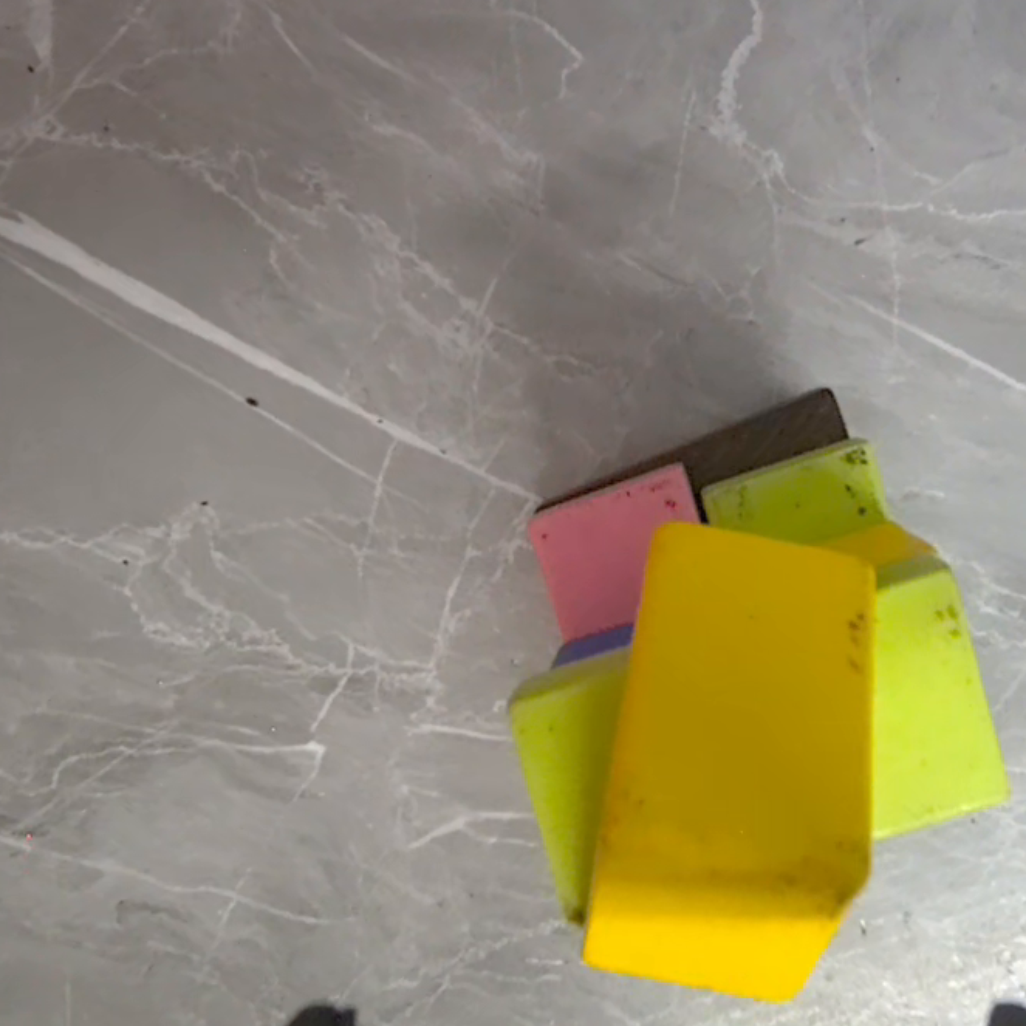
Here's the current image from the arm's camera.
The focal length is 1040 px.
Please work out how wide the yellow prism at (729, 867) is. Answer in m. Round it. Digits only. -> 0.03
From the camera's point of view, is the pink block at (596, 533) or the yellow prism at (729, 867) farther away? -> pink block
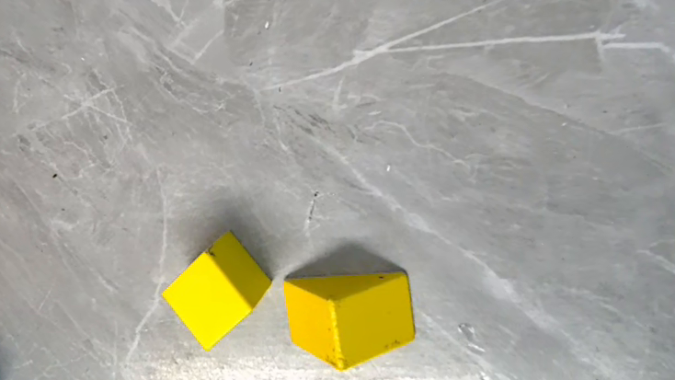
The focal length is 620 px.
Please work out how wide the yellow wooden cube at (223, 286) is. Answer in m. Round it. Digits only. -> 0.04
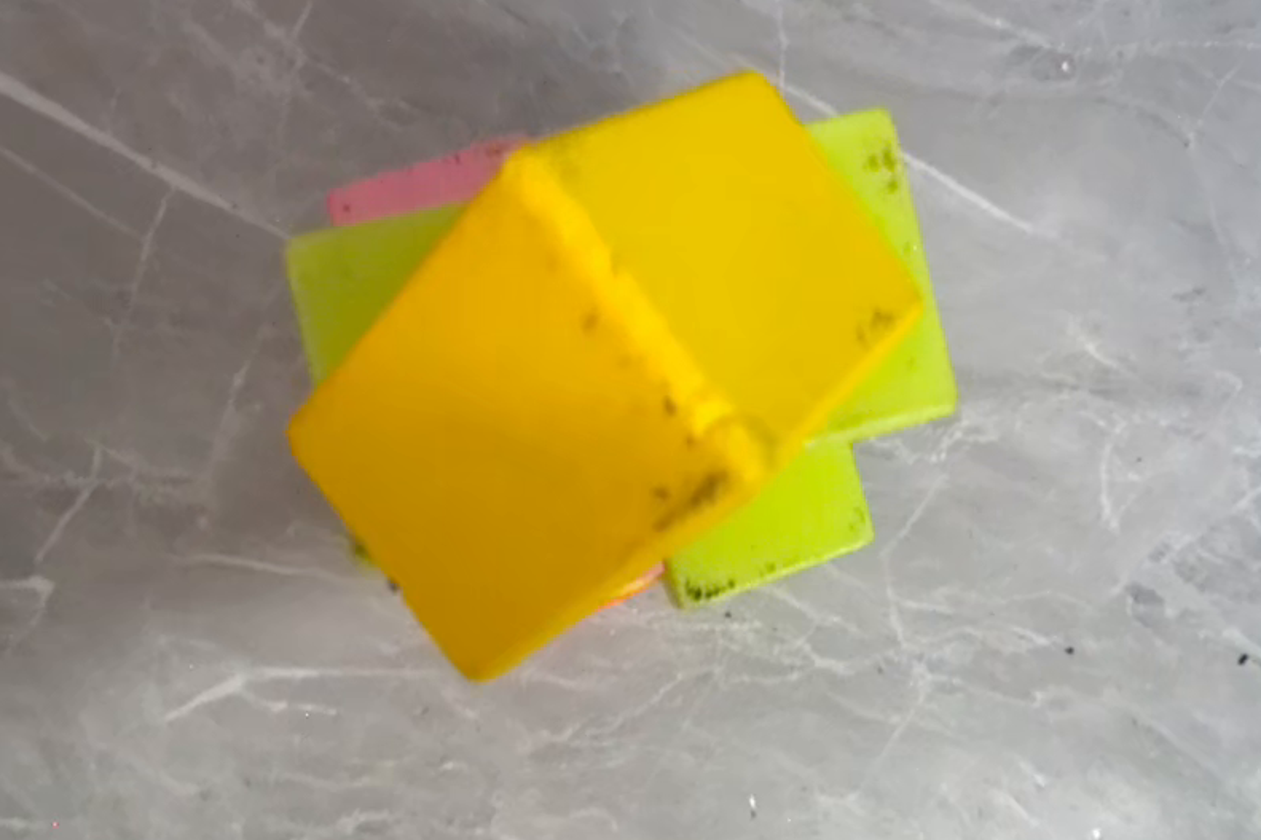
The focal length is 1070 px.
Please work out how wide the yellow block at (660, 298) is. Answer in m. Round it. Digits only. -> 0.03
